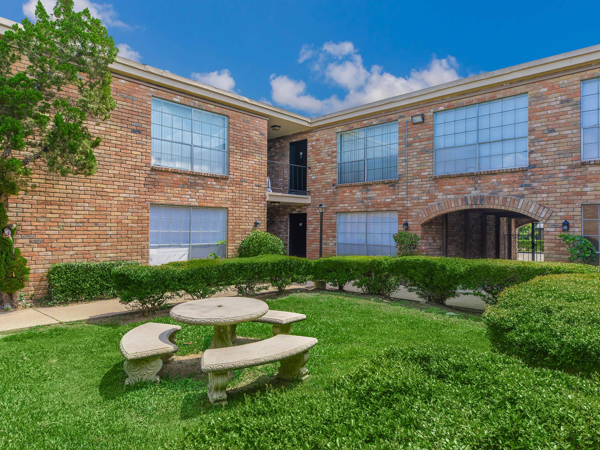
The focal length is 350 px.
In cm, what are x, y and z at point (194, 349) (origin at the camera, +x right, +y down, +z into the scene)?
(-153, 182, 507)

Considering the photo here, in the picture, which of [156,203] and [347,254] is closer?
[156,203]

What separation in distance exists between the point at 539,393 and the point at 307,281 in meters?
8.94

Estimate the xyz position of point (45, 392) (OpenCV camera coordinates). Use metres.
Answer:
(-2.66, 1.75, 3.64)

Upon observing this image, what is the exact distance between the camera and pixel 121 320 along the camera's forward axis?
6.66 m

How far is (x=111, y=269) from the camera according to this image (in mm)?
7999

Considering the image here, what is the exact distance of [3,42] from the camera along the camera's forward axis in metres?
6.66

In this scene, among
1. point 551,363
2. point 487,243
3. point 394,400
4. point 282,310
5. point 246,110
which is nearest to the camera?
point 394,400

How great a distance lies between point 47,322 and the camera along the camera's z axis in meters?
6.43

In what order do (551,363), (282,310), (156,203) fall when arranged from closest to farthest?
1. (551,363)
2. (282,310)
3. (156,203)

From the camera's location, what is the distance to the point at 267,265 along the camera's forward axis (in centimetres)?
856

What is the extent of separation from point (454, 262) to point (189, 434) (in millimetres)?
7237

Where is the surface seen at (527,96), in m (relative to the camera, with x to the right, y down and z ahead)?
(6.48, -3.68, 9.80)

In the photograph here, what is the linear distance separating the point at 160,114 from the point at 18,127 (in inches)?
173

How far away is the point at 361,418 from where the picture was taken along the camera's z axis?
214 cm

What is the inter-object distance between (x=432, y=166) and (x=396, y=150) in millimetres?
1497

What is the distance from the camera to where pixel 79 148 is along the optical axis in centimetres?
743

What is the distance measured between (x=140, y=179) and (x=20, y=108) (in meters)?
3.46

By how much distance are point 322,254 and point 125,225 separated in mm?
7409

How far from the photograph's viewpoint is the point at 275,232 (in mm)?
16184

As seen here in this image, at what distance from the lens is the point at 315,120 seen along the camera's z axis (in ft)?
47.7

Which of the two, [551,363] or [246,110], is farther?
[246,110]

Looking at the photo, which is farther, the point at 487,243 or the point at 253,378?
the point at 487,243
